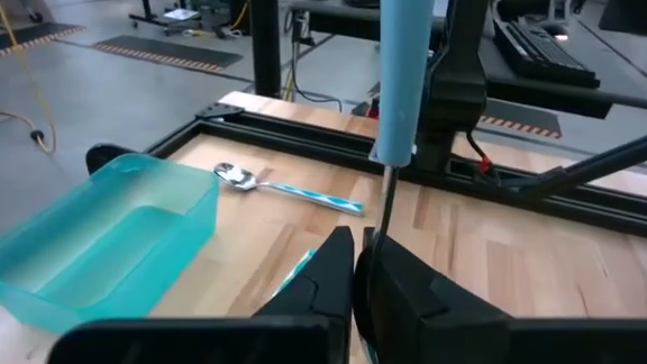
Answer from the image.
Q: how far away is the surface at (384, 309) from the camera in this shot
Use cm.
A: About 8cm
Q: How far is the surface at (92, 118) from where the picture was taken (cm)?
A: About 235cm
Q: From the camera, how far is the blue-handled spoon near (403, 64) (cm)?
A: About 7cm
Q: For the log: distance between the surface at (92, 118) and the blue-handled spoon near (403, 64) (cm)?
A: About 277cm
